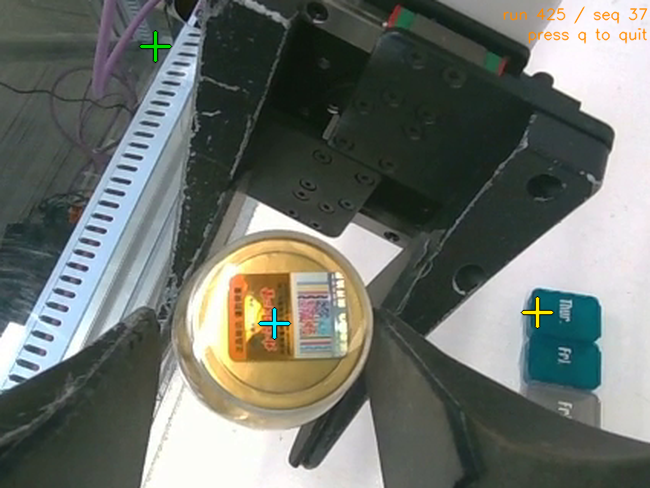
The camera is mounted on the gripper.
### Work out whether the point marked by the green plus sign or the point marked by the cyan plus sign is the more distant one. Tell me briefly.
The point marked by the green plus sign is further away.

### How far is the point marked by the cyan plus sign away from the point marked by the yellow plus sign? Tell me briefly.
Somewhere around 0.283 meters.

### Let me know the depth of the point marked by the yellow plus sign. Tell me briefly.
Estimated at 0.368 meters.

